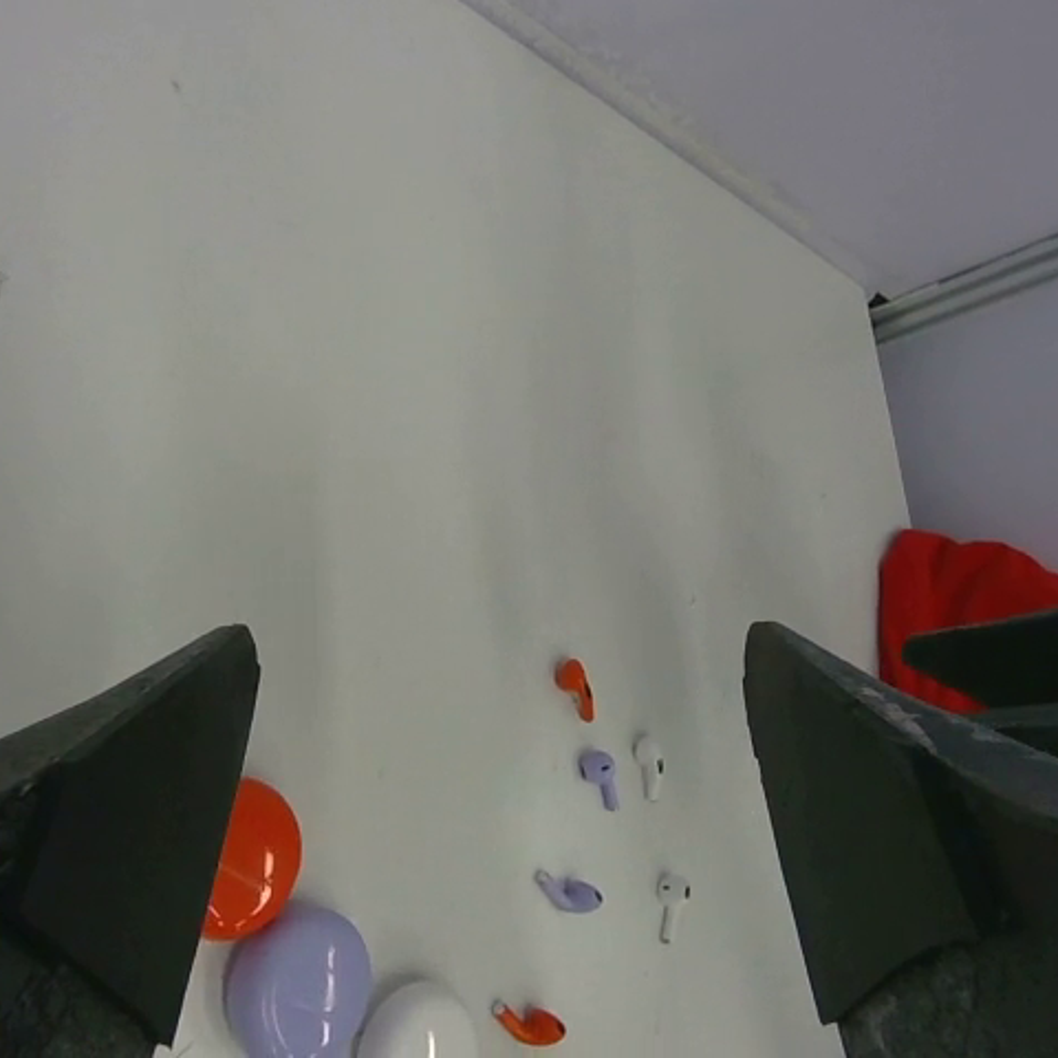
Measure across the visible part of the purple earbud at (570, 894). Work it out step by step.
Physical size ≈ 2.8 cm
Edge pixels: (540, 888), (600, 901)
Size in pixels = √((600 - 540)² + (901 - 888)²) = 61 px
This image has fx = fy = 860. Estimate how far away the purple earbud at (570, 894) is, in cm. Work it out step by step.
Depth = focal length × physical size / size in pixels = 860 × 2.8 / 61 = 39.5 cm
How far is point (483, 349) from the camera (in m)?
0.431
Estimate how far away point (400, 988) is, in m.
0.313
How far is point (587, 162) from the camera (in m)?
0.541
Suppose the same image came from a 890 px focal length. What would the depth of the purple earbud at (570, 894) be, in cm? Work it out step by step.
Depth = focal length × physical size / size in pixels = 890 × 2.8 / 61 = 40.9 cm
